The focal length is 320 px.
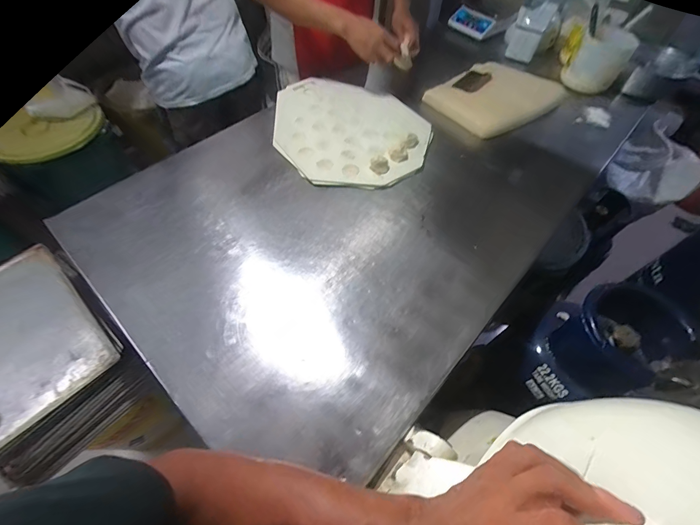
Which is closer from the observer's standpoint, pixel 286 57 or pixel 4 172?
pixel 286 57

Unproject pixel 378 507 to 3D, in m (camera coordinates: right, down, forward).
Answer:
(0.024, 0.211, 0.278)

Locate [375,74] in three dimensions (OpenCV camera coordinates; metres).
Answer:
(0.087, -0.634, 1.087)

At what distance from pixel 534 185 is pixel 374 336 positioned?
2.005 ft

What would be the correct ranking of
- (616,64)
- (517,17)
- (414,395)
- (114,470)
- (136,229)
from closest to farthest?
(114,470) < (414,395) < (136,229) < (616,64) < (517,17)

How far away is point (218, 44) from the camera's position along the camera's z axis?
1044 mm

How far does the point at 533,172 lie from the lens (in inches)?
33.98

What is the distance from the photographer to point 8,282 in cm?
80.7

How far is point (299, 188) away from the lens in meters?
0.797

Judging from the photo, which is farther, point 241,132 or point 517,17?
point 517,17

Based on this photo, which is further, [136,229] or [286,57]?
[286,57]

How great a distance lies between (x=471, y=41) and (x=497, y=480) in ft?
4.629

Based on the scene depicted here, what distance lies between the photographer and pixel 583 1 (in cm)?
109.8

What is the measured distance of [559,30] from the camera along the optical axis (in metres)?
1.150

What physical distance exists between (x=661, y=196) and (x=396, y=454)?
4.993 feet

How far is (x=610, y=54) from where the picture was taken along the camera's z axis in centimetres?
96.5

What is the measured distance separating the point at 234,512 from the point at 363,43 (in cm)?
97.1

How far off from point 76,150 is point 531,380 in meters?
1.750

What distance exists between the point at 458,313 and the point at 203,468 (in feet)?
1.626

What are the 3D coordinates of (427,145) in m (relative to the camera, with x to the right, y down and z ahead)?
(0.208, -0.316, 0.870)

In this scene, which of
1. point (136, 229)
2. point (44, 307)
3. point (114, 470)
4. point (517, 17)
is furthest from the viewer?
point (517, 17)

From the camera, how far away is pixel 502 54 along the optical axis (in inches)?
45.80

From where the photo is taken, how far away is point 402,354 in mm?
581
